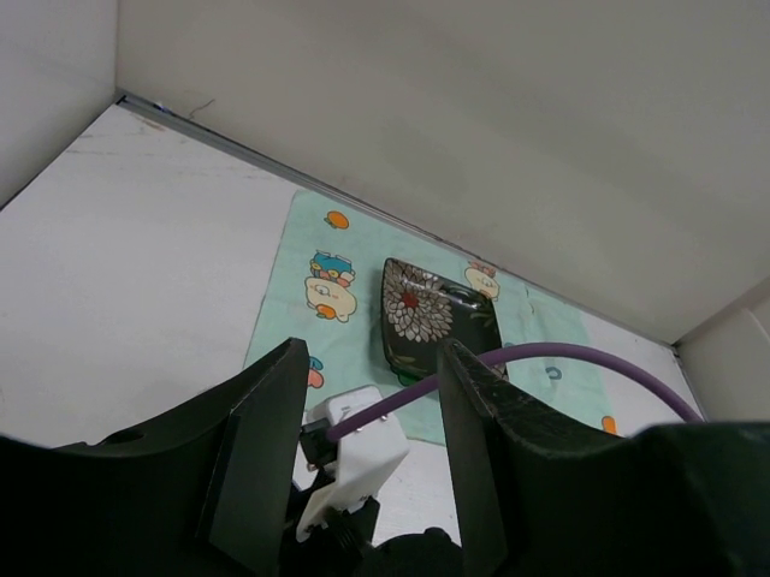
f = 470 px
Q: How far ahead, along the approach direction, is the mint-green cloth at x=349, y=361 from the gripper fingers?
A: 209 mm
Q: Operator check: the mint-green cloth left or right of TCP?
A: Left
